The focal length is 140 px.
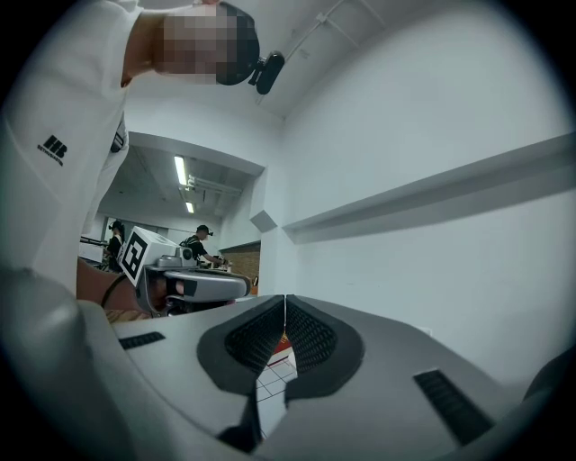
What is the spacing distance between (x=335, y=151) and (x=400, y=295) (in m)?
0.917

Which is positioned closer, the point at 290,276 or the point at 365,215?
the point at 365,215

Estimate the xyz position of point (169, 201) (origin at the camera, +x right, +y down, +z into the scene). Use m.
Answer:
(-5.124, -1.080, 4.777)

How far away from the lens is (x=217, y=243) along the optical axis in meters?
5.419

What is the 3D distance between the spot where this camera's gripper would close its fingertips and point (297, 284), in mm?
1162

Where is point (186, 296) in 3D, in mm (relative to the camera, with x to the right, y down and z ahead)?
(-102, 72, 110)

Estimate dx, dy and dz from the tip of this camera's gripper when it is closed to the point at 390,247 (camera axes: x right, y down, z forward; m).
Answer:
(0.526, 0.054, 0.481)

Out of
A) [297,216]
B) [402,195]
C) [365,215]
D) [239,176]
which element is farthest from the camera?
[239,176]

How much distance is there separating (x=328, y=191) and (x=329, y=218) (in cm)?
19.3

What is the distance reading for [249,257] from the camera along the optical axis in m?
2.416

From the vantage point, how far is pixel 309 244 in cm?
113.3

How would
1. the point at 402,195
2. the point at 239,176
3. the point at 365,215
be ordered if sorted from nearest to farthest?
the point at 402,195
the point at 365,215
the point at 239,176

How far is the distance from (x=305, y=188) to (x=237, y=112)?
138.5 cm

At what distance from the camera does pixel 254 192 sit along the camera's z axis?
1576mm

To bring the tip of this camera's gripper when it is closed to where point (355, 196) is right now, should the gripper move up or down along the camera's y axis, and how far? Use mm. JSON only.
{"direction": "up", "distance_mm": 203}

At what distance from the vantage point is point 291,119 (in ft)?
5.057

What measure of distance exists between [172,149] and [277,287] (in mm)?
1783

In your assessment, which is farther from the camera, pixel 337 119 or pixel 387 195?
pixel 337 119

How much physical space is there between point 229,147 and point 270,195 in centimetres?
70.5

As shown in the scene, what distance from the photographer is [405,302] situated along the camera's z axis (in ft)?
1.516

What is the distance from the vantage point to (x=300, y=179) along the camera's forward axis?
1116 mm

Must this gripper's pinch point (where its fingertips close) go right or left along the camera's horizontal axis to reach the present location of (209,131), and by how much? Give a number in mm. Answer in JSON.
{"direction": "left", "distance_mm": 825}

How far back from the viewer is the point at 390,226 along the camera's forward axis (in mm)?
603

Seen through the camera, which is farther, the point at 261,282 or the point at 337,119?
the point at 261,282

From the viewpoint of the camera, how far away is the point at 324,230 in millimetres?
1016

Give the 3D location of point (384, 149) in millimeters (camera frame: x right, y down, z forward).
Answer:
(476, -373, 530)

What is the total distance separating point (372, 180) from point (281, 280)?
1.009 meters
